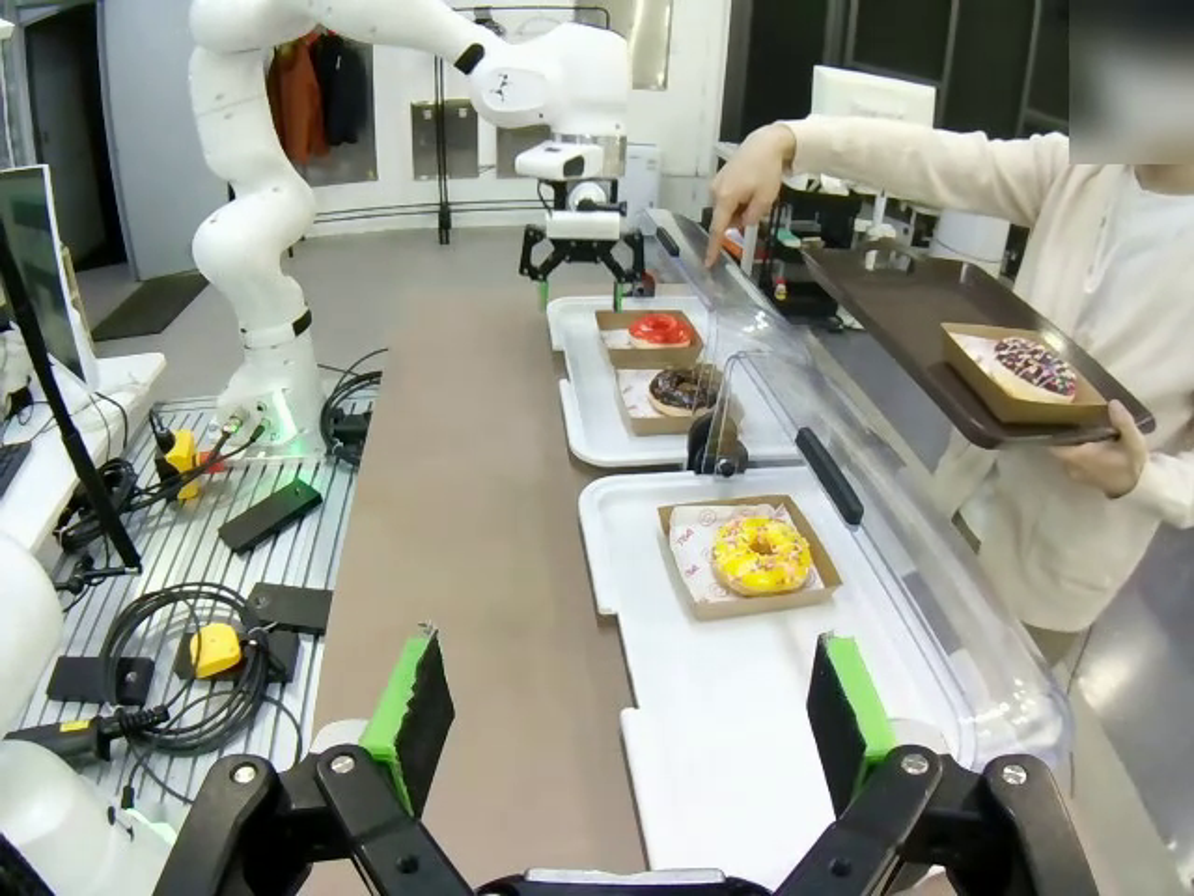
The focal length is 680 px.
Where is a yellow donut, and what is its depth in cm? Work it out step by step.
Position in the image: (760, 555)
Edges: (713, 557), (810, 557)
Size in pixels = 810 - 713 = 97 px
Physical size ≈ 9.1 cm
Distance = focal length × physical size / size in pixels = 680 × 9.1 / 97 = 63.8 cm
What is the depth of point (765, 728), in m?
0.486
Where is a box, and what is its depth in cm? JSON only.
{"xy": [732, 607], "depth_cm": 57.5}
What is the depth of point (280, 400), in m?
0.964
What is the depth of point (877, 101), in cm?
241.9
